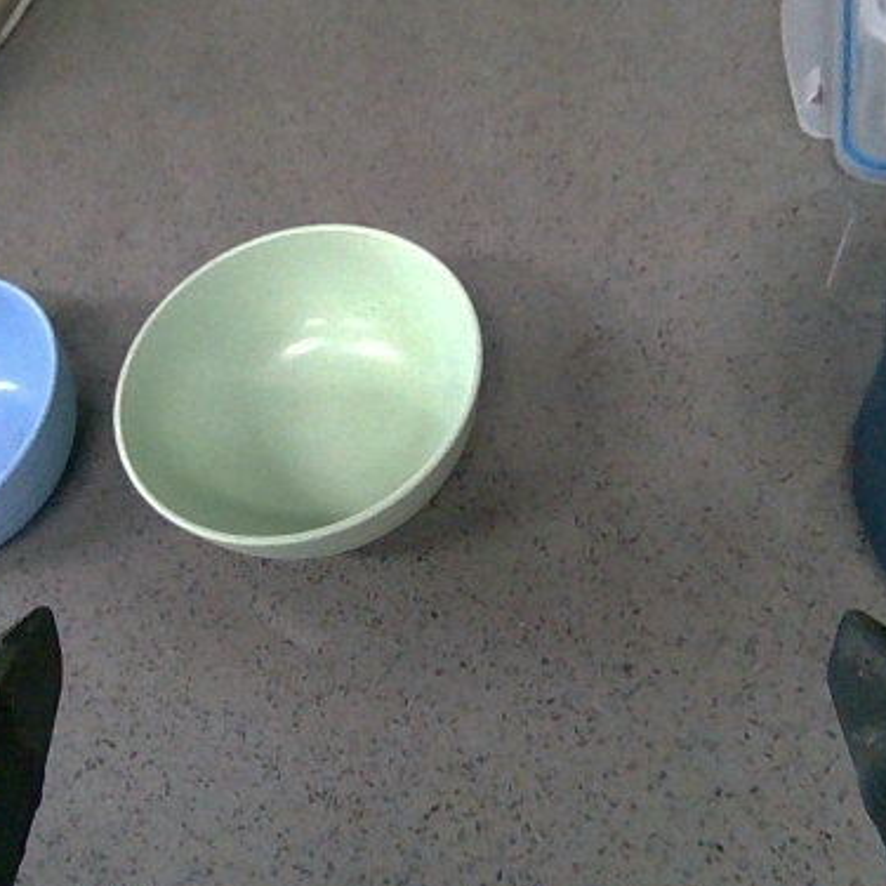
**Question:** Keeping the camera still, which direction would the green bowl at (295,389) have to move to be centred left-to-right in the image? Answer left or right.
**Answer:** Right.

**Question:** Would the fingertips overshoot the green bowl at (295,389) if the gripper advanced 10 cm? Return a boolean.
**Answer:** False

